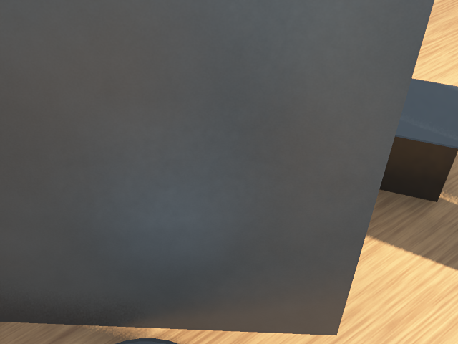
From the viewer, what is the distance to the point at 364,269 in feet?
1.136

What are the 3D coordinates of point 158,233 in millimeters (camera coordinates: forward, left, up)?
(255, 33, -28)

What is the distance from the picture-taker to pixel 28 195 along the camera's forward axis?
0.240 m

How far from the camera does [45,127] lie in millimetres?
212

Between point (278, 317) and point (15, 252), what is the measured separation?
0.142 meters

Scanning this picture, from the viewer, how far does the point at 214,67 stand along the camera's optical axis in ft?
0.623

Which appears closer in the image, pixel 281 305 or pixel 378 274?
pixel 281 305

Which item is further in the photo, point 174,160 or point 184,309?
point 184,309

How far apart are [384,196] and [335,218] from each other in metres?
0.161

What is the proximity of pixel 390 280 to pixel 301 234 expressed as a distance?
0.386 ft

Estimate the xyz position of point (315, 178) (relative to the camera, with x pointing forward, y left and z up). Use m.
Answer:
(0.225, -0.036, -0.002)

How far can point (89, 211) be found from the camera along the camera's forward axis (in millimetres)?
246

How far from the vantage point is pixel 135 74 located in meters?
0.193

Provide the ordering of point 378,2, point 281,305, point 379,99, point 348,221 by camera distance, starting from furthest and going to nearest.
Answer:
point 281,305 > point 348,221 > point 379,99 > point 378,2

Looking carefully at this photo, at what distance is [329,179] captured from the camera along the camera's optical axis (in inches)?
8.89

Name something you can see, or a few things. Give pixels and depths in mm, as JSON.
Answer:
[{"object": "box", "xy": [424, 141], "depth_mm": 355}]

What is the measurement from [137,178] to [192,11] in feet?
0.267

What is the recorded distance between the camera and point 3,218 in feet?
0.826
